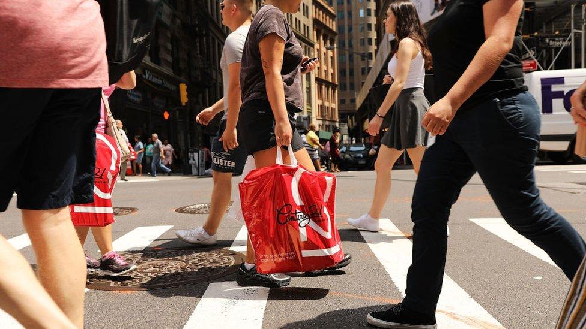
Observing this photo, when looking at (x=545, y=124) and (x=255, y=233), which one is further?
(x=545, y=124)

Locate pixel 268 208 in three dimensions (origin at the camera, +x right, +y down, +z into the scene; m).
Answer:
(-0.15, 0.26, 2.88)

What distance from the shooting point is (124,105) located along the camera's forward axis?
22.7 m

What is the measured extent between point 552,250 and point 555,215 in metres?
0.15

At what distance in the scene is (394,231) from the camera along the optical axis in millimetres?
5137

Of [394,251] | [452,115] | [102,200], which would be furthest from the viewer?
[394,251]

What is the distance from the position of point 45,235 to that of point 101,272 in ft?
6.90

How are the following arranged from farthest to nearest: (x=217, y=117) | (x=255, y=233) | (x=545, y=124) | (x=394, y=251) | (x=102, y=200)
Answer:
(x=217, y=117)
(x=545, y=124)
(x=394, y=251)
(x=102, y=200)
(x=255, y=233)

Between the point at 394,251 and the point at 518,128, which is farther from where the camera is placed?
the point at 394,251

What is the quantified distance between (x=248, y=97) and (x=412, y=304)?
1.62 m

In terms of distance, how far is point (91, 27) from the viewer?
1.77 metres

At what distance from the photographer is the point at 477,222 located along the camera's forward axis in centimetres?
553

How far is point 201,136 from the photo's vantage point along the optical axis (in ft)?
119

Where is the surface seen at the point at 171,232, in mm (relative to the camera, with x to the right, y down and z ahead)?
(-1350, 753, 5480)

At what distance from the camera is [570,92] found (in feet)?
52.7

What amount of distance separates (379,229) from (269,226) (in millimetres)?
2546

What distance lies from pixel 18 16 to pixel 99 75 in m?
0.32

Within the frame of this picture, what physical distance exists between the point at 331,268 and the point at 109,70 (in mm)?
2216

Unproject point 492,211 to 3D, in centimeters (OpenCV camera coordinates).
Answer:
(257, 60, 637)

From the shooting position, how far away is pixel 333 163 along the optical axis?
2009 cm

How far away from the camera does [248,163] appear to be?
10.8ft

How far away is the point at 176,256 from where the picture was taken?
4.14m

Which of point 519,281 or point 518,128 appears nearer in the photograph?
point 518,128
